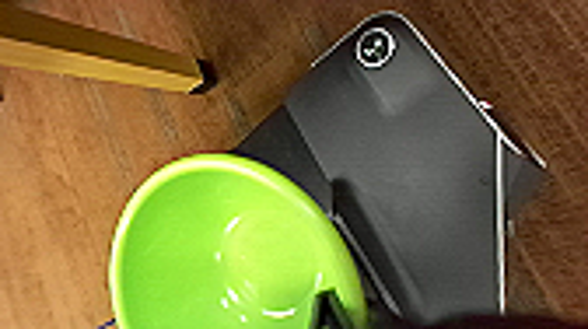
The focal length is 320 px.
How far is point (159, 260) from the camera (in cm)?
15.3
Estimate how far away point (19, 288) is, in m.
1.95
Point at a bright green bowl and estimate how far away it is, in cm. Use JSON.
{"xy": [229, 250], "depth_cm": 16.9}
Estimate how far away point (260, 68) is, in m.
0.87
